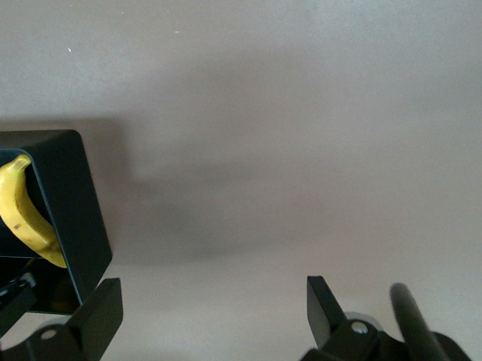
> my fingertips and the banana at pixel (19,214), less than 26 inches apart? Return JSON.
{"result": true}
